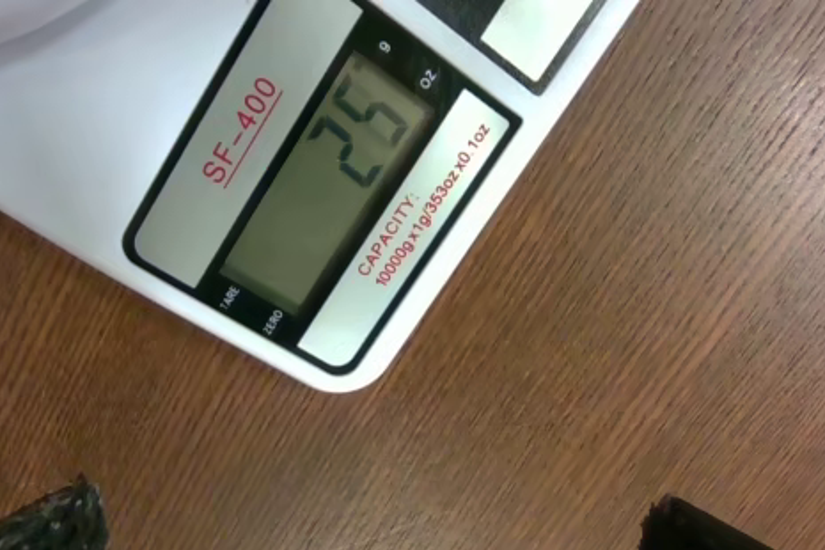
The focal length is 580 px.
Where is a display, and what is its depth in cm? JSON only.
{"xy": [366, 130], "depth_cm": 11.6}
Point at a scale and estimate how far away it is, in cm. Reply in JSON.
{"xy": [263, 151], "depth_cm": 11.5}
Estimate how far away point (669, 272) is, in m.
0.144
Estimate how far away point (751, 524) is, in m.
0.162
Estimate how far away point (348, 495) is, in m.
0.155
